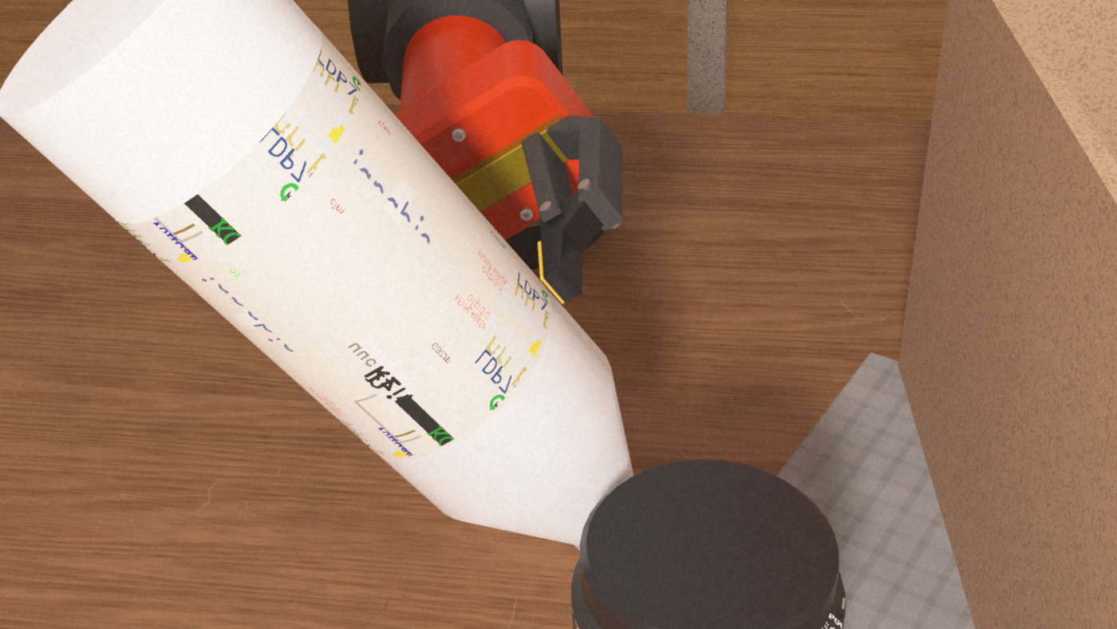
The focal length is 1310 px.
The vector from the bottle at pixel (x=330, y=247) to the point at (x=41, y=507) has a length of 333 mm.
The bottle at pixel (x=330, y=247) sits 346 mm from the camera.
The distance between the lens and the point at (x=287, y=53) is 333 mm.
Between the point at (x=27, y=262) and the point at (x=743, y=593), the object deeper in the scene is the point at (x=27, y=262).
